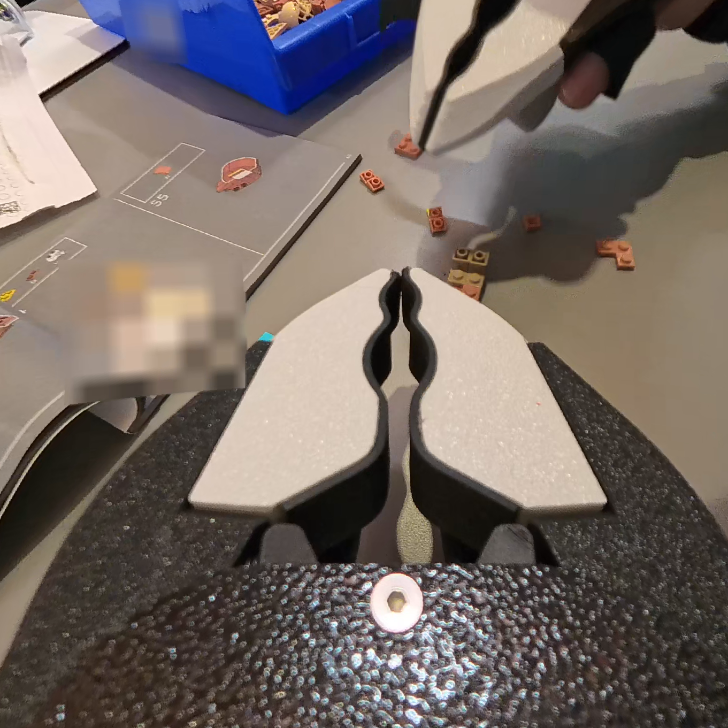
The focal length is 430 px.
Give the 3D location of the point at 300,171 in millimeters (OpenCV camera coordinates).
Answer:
(-38, -121, 256)

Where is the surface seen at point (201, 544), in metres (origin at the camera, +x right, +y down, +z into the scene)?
(-0.021, 0.023, 0.064)

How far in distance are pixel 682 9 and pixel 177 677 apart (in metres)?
0.259

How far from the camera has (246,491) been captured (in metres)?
0.070

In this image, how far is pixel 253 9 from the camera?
0.219 meters

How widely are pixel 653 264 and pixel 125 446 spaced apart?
25.2cm

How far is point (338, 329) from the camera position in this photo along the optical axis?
0.100m

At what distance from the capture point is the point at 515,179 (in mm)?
232

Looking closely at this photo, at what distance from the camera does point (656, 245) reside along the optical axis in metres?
0.198

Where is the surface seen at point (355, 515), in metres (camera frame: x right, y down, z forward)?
(-0.001, 0.025, 0.078)

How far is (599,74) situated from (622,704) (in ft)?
0.591

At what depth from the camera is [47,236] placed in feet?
0.853

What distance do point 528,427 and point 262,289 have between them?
0.174 metres

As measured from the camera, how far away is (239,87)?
30.0 centimetres

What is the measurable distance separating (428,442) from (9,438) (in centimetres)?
15.6

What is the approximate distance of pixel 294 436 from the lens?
0.077m

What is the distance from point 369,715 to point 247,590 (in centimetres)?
1.8

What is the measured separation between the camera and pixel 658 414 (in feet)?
0.538
